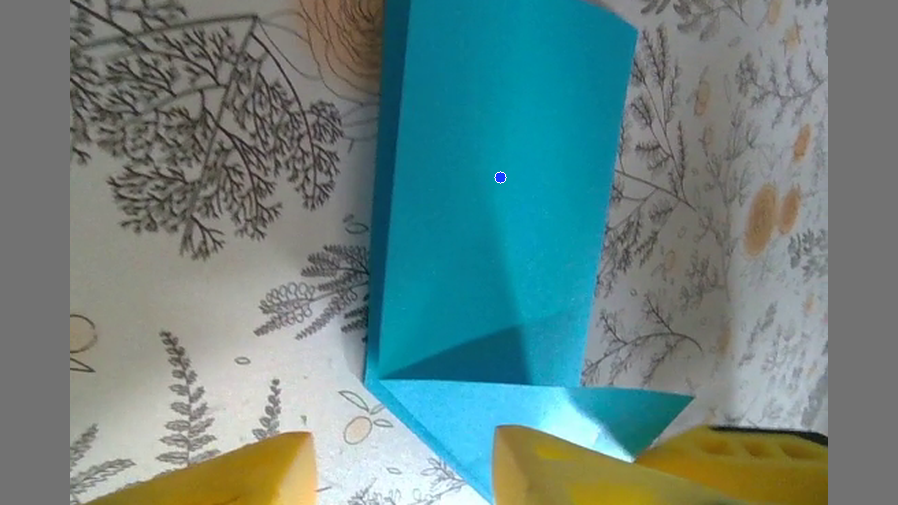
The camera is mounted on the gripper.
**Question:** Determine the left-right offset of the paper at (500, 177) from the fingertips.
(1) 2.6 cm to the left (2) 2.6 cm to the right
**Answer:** (2) 2.6 cm to the right

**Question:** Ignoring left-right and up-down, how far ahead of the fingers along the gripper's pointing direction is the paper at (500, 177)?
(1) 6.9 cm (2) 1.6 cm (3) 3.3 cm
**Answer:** (1) 6.9 cm

